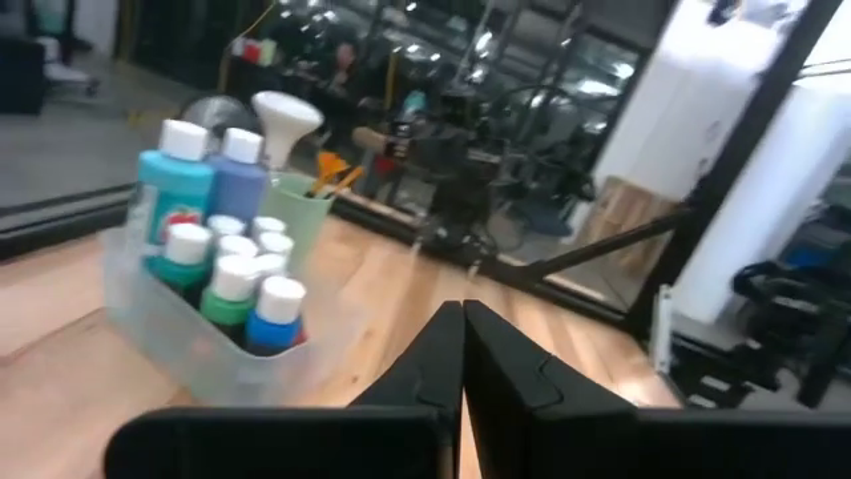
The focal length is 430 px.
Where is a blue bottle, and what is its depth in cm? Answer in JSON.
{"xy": [241, 174], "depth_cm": 34.5}
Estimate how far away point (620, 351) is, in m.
0.675
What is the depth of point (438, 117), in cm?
60.4
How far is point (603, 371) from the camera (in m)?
0.586
